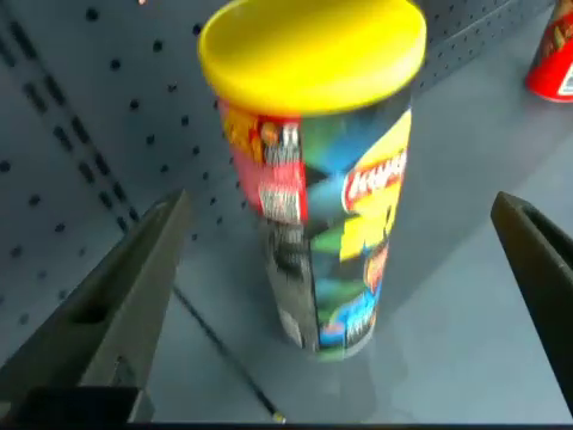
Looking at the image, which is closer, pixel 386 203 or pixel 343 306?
pixel 386 203

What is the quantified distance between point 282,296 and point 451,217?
18.4 cm

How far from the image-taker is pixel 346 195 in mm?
138

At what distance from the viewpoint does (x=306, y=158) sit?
12.3 centimetres

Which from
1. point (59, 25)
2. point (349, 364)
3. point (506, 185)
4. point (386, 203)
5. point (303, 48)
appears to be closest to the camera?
point (303, 48)

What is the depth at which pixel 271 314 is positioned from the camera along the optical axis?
11.18 inches

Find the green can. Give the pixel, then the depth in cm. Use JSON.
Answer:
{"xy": [315, 179], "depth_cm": 13.1}

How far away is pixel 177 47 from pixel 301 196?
15.3 cm

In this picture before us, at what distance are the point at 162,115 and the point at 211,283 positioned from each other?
5.11 inches

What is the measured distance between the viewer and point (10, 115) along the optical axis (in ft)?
0.685

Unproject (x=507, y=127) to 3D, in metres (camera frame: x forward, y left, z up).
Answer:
(0.389, -0.230, 0.091)

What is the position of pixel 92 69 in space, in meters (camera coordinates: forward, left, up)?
(0.217, 0.103, 0.077)

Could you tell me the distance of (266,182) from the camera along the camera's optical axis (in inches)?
5.47

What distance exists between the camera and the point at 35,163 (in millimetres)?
229

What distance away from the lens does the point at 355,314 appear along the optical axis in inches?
8.49

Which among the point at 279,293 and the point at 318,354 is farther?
the point at 318,354

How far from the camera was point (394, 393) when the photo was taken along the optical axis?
0.775 ft

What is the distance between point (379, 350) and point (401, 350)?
15 mm
